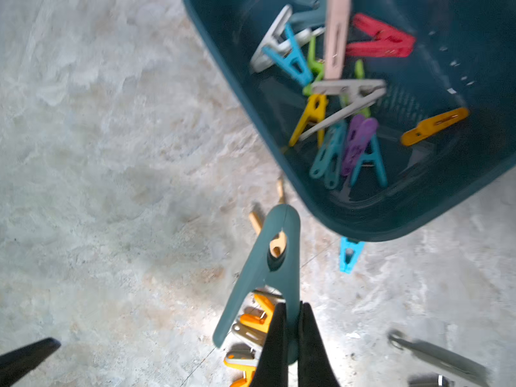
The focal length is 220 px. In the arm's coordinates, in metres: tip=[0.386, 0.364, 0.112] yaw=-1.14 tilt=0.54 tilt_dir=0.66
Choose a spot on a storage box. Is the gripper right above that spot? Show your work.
Storage box: at (392, 230)
Where the gripper would land: (302, 258)
Error right in the picture ≈ 0.058 m
Error up in the picture ≈ 0.032 m
Picture right, in the arm's axes = (cos(yaw), sin(yaw)) = (cos(-1.14), sin(-1.14)) = (0.418, -0.909)
Picture up, in the arm's axes = (-sin(yaw), cos(yaw)) = (0.909, 0.418)
Move = error right × picture right + error up × picture up = 0.058 × (0.418, -0.909) + 0.032 × (0.909, 0.418) = (0.053, -0.039) m
Target = tip + move = (0.386, 0.364) + (0.053, -0.039) = (0.439, 0.325) m
Length of the move = √(0.053² + (-0.039)²) = 0.066 m
Lined up (within 0.02 m)? 0.066 ≥ 0.02, so no
